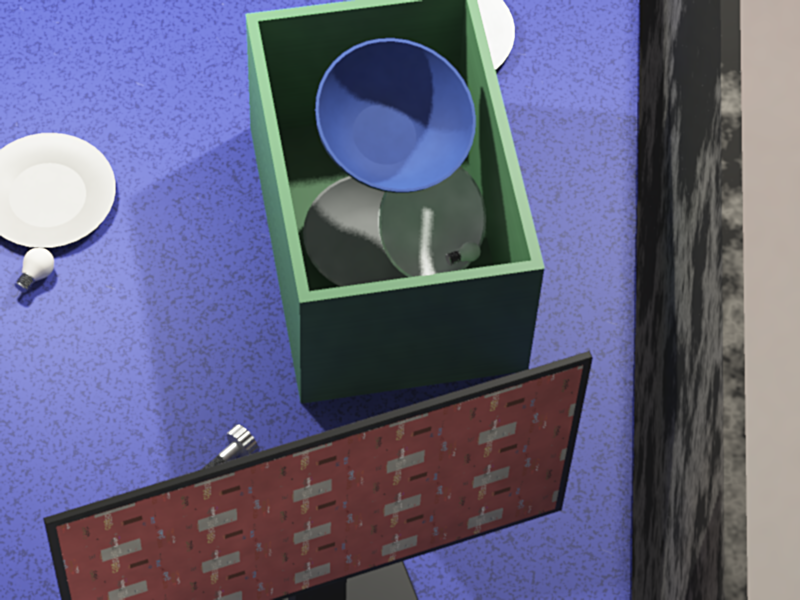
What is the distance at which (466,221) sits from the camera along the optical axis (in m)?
2.735

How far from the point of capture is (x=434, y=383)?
2.685 meters

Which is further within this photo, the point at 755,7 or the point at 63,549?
the point at 755,7

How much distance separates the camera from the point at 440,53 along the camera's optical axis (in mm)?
2782

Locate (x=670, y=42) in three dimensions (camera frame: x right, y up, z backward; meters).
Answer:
(0.327, 0.311, -2.896)

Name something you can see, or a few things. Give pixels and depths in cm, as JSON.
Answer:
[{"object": "bolt", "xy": [236, 446], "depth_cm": 260.9}]

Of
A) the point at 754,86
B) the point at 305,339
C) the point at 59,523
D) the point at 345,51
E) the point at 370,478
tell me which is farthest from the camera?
the point at 754,86

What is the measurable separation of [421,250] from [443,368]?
14.9cm

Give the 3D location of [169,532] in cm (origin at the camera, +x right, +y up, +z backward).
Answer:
(-20.9, -21.1, -217.2)

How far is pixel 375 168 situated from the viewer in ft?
8.714

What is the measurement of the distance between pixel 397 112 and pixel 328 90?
92 millimetres

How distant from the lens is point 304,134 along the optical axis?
9.361 feet

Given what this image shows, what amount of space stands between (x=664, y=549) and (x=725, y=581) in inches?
19.17

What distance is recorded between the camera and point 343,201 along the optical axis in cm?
278.6

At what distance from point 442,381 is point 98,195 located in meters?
0.464

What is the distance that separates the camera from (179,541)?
2.195 m

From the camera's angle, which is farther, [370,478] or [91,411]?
[91,411]

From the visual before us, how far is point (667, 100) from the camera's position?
2882mm
